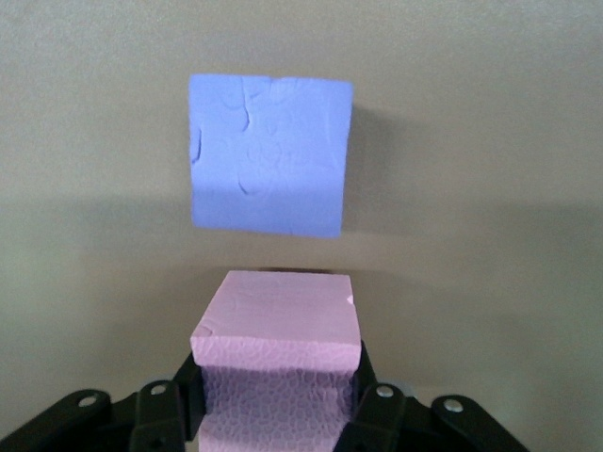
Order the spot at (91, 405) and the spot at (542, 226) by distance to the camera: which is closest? the spot at (91, 405)
